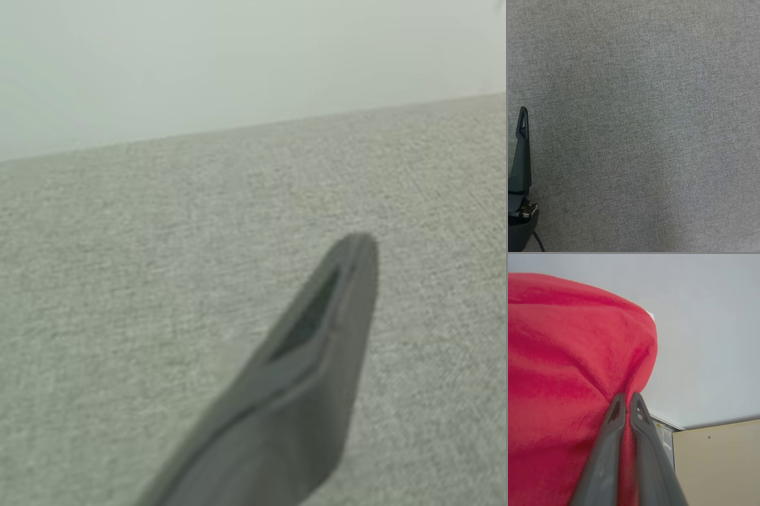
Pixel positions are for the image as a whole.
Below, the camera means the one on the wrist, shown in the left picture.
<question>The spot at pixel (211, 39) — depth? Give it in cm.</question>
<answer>~47.0 centimeters</answer>
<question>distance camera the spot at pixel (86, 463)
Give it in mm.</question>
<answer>~149 millimeters</answer>
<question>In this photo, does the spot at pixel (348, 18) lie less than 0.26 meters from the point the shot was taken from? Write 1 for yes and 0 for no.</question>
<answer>0</answer>
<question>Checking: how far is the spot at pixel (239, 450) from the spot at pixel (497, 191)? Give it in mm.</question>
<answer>~156 millimeters</answer>
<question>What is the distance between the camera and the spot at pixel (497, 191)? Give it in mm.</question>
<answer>~214 millimeters</answer>
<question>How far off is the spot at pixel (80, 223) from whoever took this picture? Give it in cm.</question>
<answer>~23.7 centimeters</answer>
